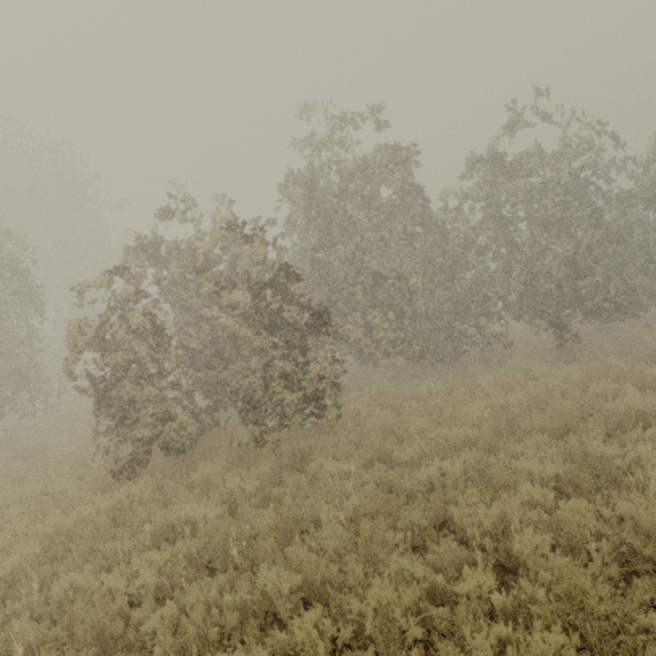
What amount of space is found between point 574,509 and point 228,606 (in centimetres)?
385

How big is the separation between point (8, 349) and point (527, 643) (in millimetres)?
15361

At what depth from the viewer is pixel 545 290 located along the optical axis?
15468 mm

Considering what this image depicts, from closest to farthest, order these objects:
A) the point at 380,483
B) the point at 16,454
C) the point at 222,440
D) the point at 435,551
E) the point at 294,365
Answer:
the point at 435,551, the point at 380,483, the point at 294,365, the point at 222,440, the point at 16,454

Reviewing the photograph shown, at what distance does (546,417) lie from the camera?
8.97m

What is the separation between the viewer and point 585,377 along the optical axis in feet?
42.9

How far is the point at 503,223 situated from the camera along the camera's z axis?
49.0ft

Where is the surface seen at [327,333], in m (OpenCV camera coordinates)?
(-0.06, 0.11, 8.60)

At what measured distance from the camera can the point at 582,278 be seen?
1429 centimetres

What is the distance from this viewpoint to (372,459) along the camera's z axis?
915 centimetres

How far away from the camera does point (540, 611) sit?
4629 mm

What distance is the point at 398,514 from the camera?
6532 millimetres

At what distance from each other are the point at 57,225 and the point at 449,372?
83.8ft

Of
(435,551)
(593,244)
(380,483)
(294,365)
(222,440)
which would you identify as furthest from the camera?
(593,244)

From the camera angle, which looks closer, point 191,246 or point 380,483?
point 380,483

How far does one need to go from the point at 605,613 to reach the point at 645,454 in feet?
11.8

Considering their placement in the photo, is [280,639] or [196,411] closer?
[280,639]

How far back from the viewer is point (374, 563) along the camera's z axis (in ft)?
18.3

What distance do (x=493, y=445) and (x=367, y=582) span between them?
4.42 metres

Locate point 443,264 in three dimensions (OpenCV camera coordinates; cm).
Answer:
(324, -181, 1557)

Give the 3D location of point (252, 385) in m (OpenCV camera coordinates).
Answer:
(-1.34, 1.01, 8.87)

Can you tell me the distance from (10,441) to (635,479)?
1426cm

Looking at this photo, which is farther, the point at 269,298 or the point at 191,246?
the point at 191,246
